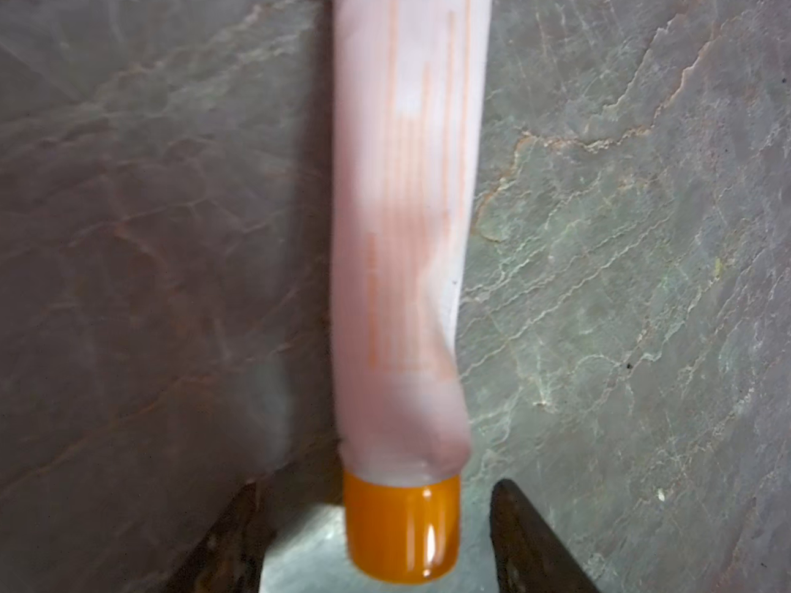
[request] Could you tell me whether the orange cap at (x=401, y=522) would fit into a gap 1 centimeter wide? Return a boolean.
[reply] False
